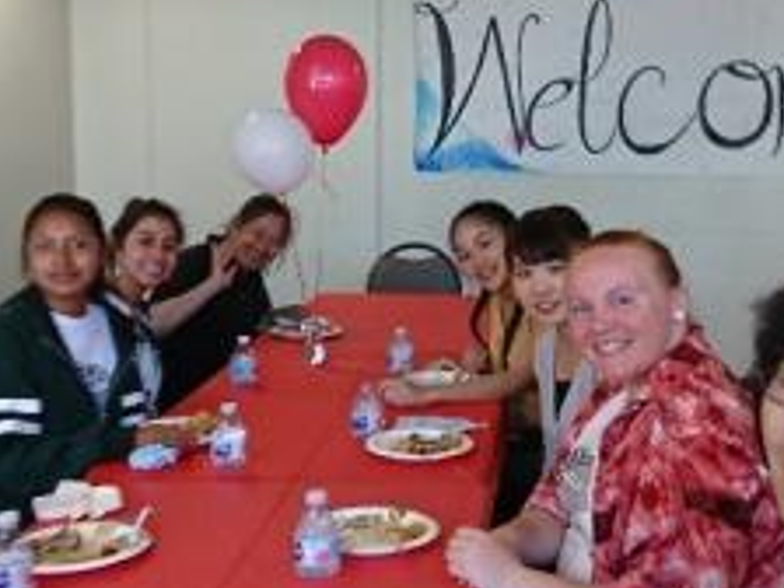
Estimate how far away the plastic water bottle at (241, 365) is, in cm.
315.4
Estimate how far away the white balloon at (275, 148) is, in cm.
397.9
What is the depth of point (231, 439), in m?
2.347
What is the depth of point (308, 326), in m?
3.779
